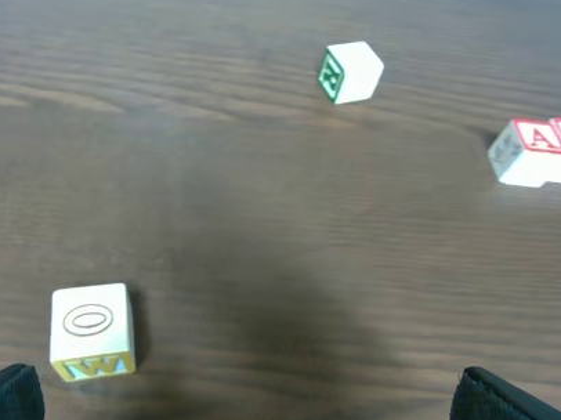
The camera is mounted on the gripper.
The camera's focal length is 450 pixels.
Robot, is the red-and-white block at <531, 159> under 380 mm from your finger tips?
a) Yes b) No
a)
